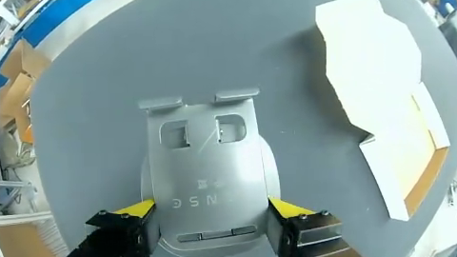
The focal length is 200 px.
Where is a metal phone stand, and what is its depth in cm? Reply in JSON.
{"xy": [210, 170], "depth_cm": 10.5}
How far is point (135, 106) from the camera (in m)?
0.27
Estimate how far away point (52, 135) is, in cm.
27.3
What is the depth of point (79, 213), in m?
0.24
